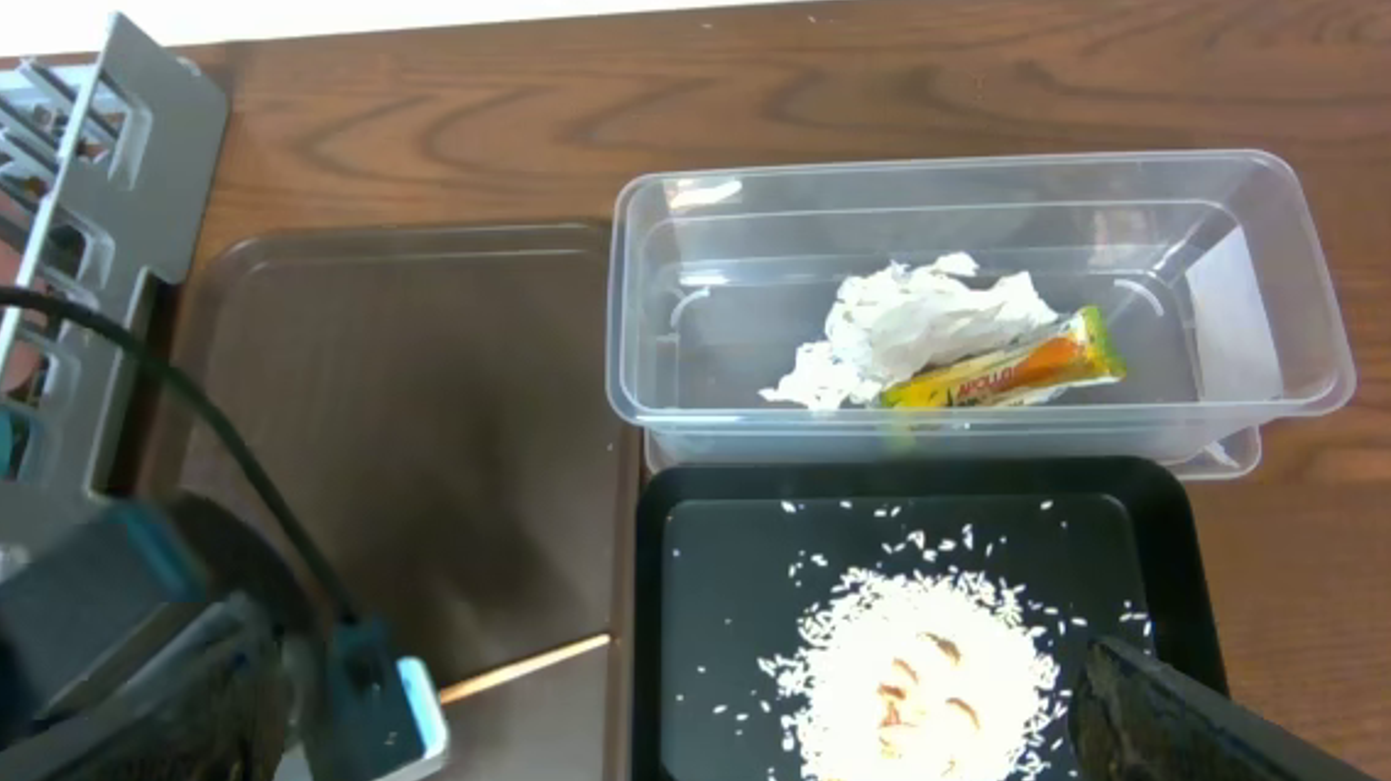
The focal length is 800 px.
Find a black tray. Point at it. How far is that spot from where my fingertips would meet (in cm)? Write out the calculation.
Where the fingertips would meet: pixel (667, 704), depth ≈ 9.5 cm
Black tray: pixel (701, 586), depth ≈ 42.6 cm
Ahead = object depth - fingertip depth = 42.6 - 9.5 = 33.1 cm
Right of the fingertips ≈ 1.8 cm
Down from the fingertips ≈ 5.8 cm
Distance = √(ahead² + right² + down²) = √(33.1² + 1.8² + 5.8²) = 33.7 cm
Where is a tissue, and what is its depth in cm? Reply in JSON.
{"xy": [922, 319], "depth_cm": 43.8}
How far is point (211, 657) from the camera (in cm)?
8.3
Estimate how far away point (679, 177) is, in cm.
39.2
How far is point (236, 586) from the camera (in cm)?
23.3
